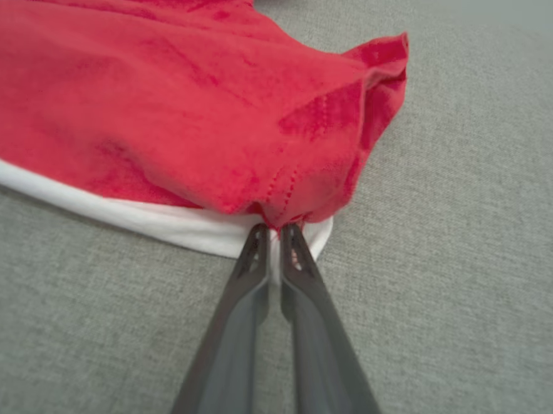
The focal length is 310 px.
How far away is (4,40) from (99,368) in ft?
0.378

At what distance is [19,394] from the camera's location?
0.077 meters

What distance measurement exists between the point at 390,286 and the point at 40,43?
150 mm

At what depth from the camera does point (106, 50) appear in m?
0.107

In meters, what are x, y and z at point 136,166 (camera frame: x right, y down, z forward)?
(-0.046, -0.013, 0.100)

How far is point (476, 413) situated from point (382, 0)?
0.871 ft

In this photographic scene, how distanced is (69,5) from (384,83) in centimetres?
13.9

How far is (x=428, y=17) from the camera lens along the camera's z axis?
238 mm

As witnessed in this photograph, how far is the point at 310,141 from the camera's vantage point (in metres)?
0.106

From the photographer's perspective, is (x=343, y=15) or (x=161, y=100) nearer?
(x=161, y=100)

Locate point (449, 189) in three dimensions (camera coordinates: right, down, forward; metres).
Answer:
(0.076, -0.008, 0.139)

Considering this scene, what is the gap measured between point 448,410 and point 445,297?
3.6cm

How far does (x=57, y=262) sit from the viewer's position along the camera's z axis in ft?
0.305

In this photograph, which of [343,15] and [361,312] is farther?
[343,15]

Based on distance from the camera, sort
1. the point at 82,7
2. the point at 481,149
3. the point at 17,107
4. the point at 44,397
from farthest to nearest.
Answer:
the point at 481,149
the point at 82,7
the point at 17,107
the point at 44,397

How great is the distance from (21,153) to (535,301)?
7.70 inches

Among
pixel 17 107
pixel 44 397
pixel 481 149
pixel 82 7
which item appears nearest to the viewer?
pixel 44 397

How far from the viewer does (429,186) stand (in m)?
0.138

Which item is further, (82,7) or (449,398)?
(82,7)

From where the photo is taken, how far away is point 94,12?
4.53 inches

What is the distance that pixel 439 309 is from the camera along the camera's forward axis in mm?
111

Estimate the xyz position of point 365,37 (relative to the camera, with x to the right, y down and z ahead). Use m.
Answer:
(0.055, -0.105, 0.193)

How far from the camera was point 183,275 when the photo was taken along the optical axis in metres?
0.099
